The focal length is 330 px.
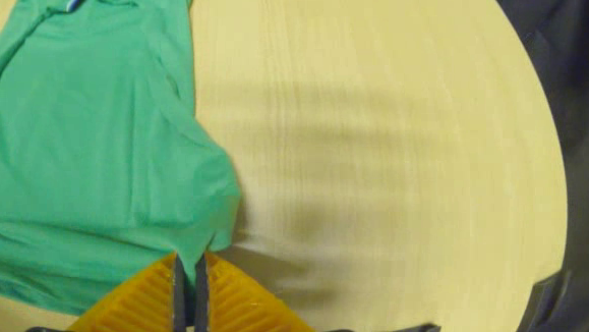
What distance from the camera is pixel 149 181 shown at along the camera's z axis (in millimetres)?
223

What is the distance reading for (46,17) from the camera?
0.834 feet

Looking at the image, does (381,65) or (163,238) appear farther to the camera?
(381,65)

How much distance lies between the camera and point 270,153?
0.796 feet

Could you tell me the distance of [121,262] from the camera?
0.632ft

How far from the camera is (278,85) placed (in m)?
0.259

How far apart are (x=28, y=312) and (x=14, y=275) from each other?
0.041m

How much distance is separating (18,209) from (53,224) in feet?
0.133

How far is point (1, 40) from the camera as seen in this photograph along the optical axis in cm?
23.0

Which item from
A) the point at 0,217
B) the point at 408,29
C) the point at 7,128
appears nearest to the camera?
the point at 0,217

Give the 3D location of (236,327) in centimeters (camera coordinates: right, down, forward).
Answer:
(-1.4, 5.9, 9.2)

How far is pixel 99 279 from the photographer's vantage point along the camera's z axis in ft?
0.631

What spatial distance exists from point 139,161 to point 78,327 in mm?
176

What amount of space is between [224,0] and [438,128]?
24.7 cm

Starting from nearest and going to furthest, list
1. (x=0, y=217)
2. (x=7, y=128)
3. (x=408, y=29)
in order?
(x=0, y=217), (x=7, y=128), (x=408, y=29)

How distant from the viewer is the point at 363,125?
25.5 centimetres

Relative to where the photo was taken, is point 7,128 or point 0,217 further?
point 7,128

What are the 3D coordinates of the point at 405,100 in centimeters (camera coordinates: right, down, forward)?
(9.8, -5.8, 26.5)

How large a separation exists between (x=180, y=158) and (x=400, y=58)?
21.7 cm

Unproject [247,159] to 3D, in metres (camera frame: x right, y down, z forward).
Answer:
(-0.034, -0.005, 0.240)

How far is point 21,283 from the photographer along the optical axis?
170mm

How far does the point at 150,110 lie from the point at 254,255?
0.152 m
